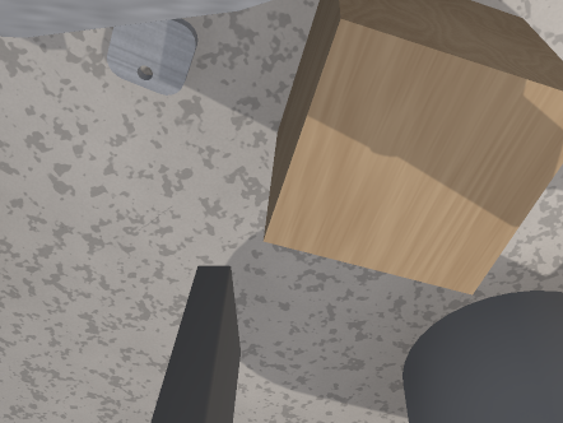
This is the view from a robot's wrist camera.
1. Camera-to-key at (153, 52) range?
14.4 centimeters
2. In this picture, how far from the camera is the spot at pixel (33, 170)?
17.1 centimeters
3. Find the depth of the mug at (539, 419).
15.2 centimeters
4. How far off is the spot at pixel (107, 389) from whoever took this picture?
23.3 centimeters
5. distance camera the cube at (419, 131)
10.2 centimeters
